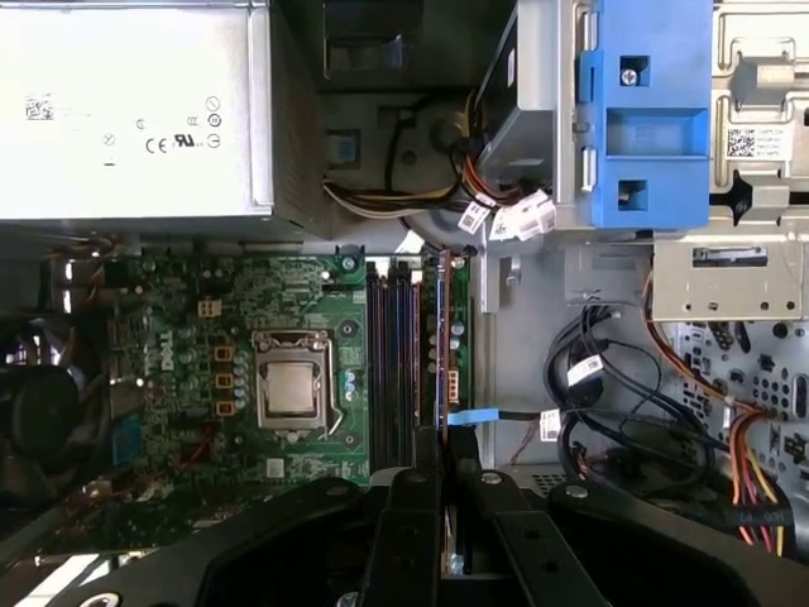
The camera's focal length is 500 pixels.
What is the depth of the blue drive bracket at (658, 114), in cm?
17.3
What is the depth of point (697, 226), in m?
0.177
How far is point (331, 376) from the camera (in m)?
0.332
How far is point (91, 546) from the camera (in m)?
0.273
